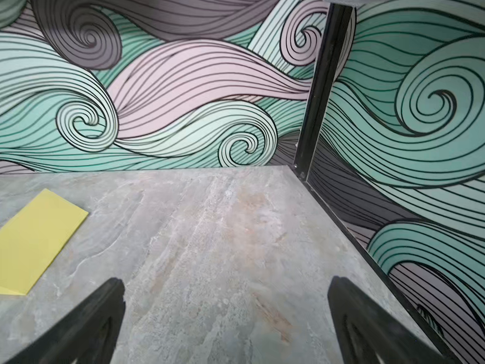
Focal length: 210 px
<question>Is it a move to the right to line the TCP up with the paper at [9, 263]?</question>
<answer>Nope</answer>
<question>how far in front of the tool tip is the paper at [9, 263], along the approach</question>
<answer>0.108 meters in the pointing direction.</answer>
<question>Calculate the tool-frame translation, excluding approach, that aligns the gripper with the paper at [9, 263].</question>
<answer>Move 0.248 meters left and 0.105 meters down.</answer>
